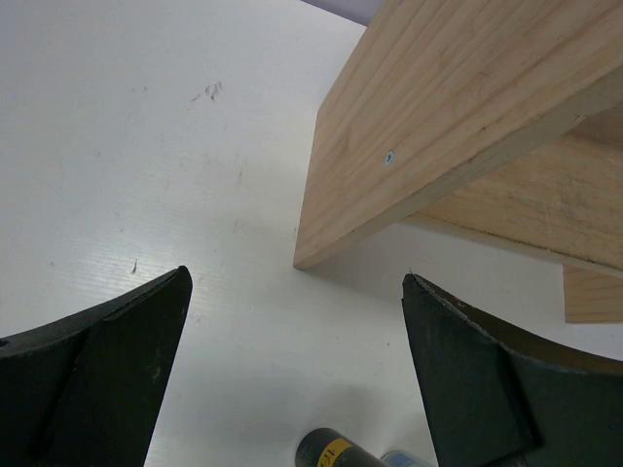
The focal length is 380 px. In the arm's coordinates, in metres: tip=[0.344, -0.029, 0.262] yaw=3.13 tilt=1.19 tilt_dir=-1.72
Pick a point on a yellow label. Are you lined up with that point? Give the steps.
Yellow label: at (338, 445)
Spot straight below the gripper: (226, 321)
Offset right in the image: about 0.094 m
Offset up in the image: about -0.104 m
Image right, in the arm's axes = (cos(yaw), sin(yaw)) = (cos(3.13), sin(3.13)) = (-1.000, 0.012)
Image up, in the arm's axes = (-sin(yaw), cos(yaw)) = (-0.012, -1.000)
Move = offset right * image right + offset up * image up = 0.094 * (-1.000, 0.012) + (-0.104) * (-0.012, -1.000) = (-0.093, 0.105) m
New position = tip + move = (0.344, -0.029) + (-0.093, 0.105) = (0.251, 0.076) m
Length of the move = sqrt((-0.093)^2 + 0.105^2) = 0.140 m
Lined up (within 0.02 m)? 0.140 >= 0.02, so no
